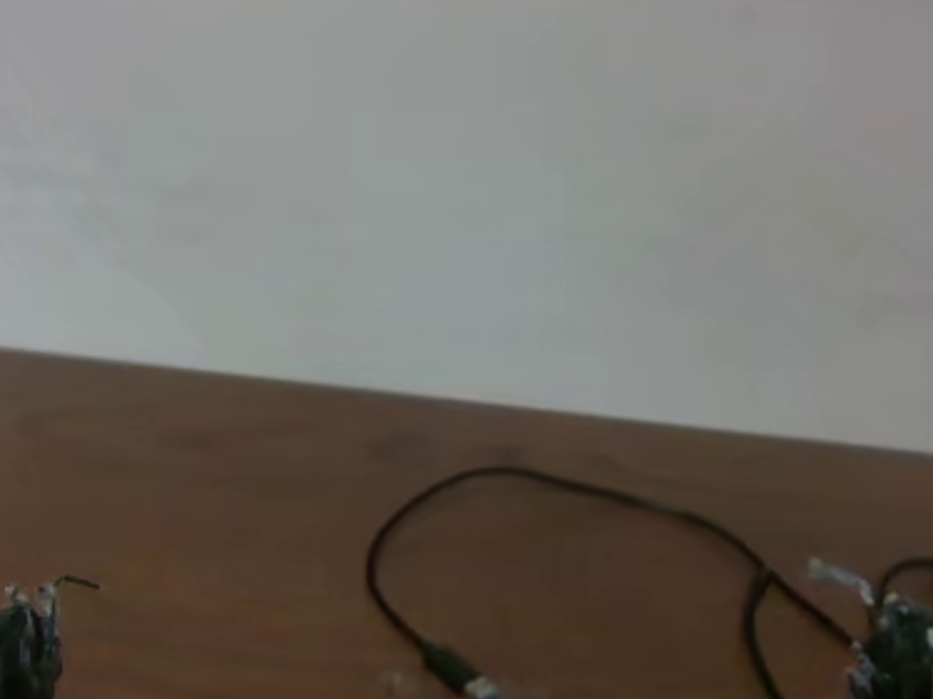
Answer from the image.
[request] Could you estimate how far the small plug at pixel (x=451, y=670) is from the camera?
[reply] about 393 millimetres
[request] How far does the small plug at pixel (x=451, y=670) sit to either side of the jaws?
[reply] right 4 millimetres
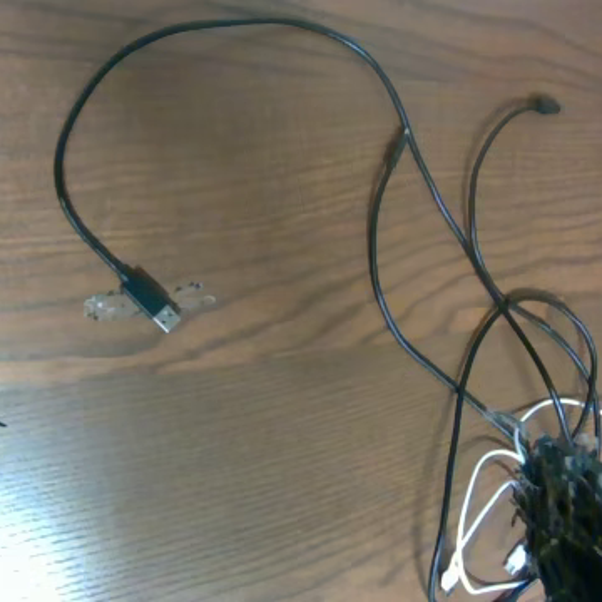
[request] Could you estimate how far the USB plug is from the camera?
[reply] about 332 millimetres
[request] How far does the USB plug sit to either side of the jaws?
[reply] left 56 millimetres
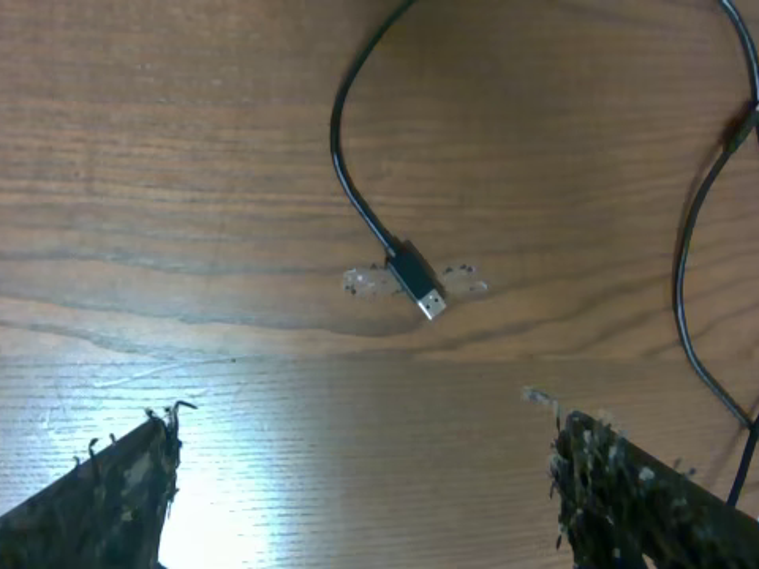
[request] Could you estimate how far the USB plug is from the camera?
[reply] about 276 millimetres
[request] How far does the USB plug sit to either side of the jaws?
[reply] right 31 millimetres
